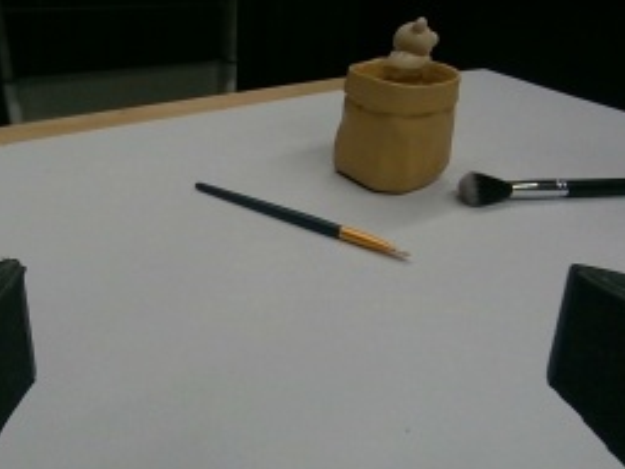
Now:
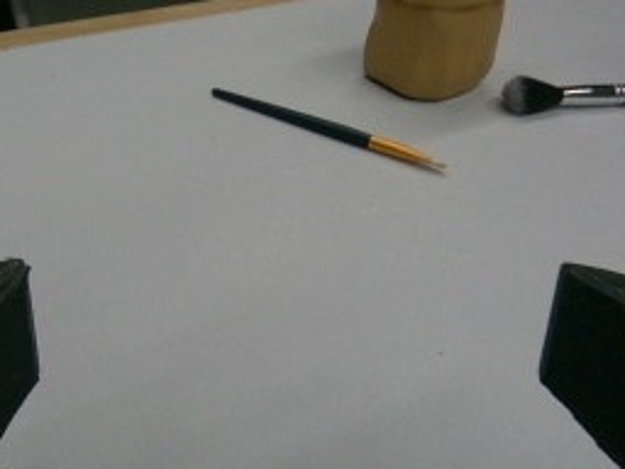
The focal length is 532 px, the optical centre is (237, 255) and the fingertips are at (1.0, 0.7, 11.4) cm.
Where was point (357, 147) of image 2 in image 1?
[328, 237]
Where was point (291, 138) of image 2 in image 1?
[268, 228]
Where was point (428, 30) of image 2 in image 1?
[389, 133]
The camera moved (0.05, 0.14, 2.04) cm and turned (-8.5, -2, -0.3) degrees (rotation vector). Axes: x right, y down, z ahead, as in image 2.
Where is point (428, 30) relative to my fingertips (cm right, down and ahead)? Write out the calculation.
Same point in image 1: (389, 133)
Lens distortion: small, but there's too little parallax to triangulate reliably
Depth ≈ 30.9 cm
Right of the camera = (x − centre x) × depth ÷ focal length = (428 − 237) × 30.9 ÷ 532 = 11.1 cm
Down from the camera = (y − centre y) × depth ÷ focal length = (30 − 255) × 30.9 ÷ 532 = -13.1 cm
Offset = (right, down, depth) − fingertips = (11.1, -13.1, 30.9) − (1.0, 0.7, 11.4) = (10.1, -13.8, 19.5) cm
Would closing now pinch that exact spot? no
